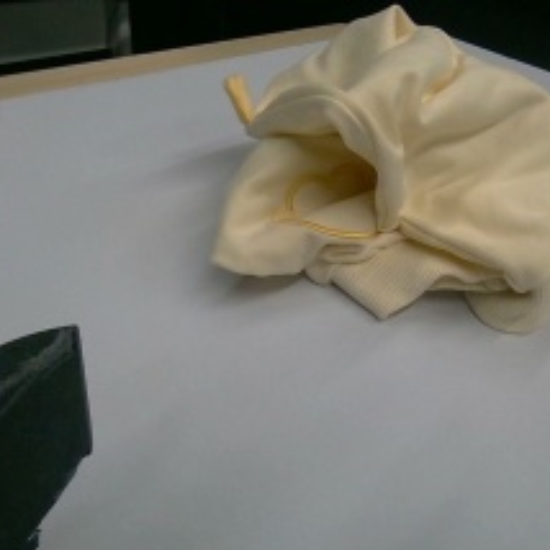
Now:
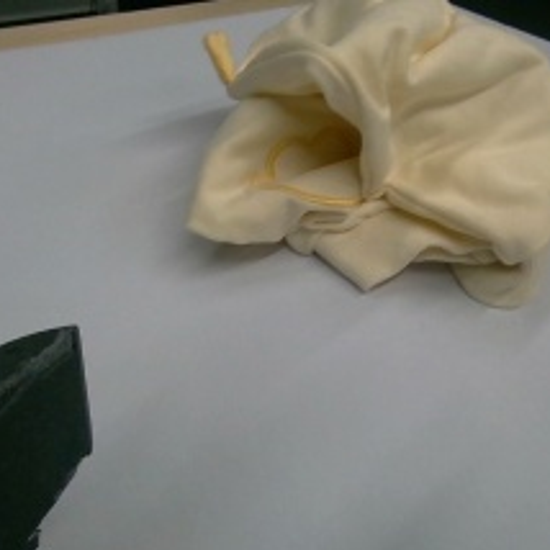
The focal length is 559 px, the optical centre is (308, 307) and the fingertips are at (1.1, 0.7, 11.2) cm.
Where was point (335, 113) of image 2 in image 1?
[351, 151]
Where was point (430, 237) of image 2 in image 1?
[443, 267]
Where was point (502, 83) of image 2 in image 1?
[509, 119]
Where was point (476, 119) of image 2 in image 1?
[485, 154]
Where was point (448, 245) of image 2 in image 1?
[461, 274]
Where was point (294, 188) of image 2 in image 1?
[312, 222]
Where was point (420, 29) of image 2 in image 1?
[430, 73]
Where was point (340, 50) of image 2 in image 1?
[355, 94]
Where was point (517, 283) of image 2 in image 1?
[529, 310]
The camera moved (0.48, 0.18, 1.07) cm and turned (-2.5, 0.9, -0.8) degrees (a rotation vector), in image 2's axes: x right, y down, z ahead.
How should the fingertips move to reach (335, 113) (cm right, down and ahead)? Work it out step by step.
In image 1: (351, 151)
Lens distortion: small
With the camera's turn undone = (351, 151) rotated by (2.5, -0.9, 0.8) degrees = (345, 125)
Shift in y = 125 - 113 = 12 px
Pixels from centre = 125 - 307 = -182 px
Depth = (focal length * move down - pixels from centre * move ahead) / shift = (559 * 0.18 - (-182) * 1.07) / 12 = (100.62 - (-194.74)) / 12 = 295.36 / 12 = 24.6 cm
Right of the camera = (x - centre x) * depth / focal length = (335 - 308) * 24.6 / 559 = 1.2 cm
Down from the camera = (y - centre y) * depth / focal length = (113 - 307) * 24.6 / 559 = -8.5 cm
Offset = (right, down, depth) - fingertips = (1.2, -8.5, 24.6) - (1.1, 0.7, 11.2) = (0.1, -9.2, 13.4) cm
Between the fingers? no
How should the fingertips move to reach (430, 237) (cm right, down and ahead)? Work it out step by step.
In image 1: (443, 267)
Lens distortion: small
With the camera's turn undone = (443, 267) rotated by (2.5, -0.9, 0.8) degrees = (435, 244)
Shift in y = 244 - 237 = 7 px, too small to triangulate
Depth ≈ 23.2 cm
Right of the camera = (x - centre x) * depth / focal length = (430 - 308) * 23.2 / 559 = 5.1 cm
Down from the camera = (y - centre y) * depth / focal length = (237 - 307) * 23.2 / 559 = -2.9 cm
Offset = (right, down, depth) - fingertips = (5.1, -2.9, 23.2) - (1.1, 0.7, 11.2) = (4.0, -3.6, 12.0) cm
Between the fingers? no
